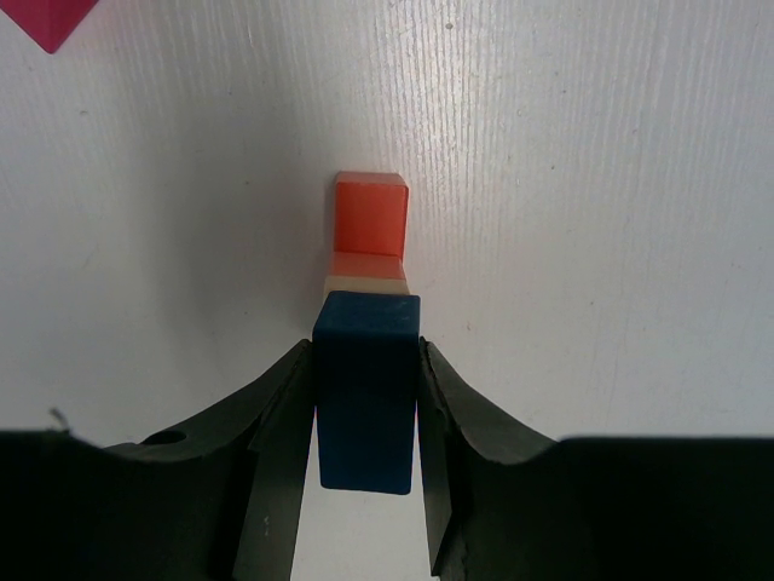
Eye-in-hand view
As seen in the frame, on which horizontal side of the magenta-red block at pixel x=50, y=21 are the fingertips?

right

Which way across the photo must the magenta-red block at pixel x=50, y=21 be dragged so that it reaches the orange-red block at pixel x=371, y=200? Answer right or left.

right

Relative to the dark blue block at pixel x=367, y=333, where is the magenta-red block at pixel x=50, y=21 along the camera's left/right, up/down and forward/back axes? Use meters. A rough figure will do. Positive means right and down and forward.

[-0.13, -0.12, +0.05]

To get the dark blue block at pixel x=367, y=333 over to the orange-red block at pixel x=371, y=200, would it have to move closer to the camera or farther from the camera?

farther

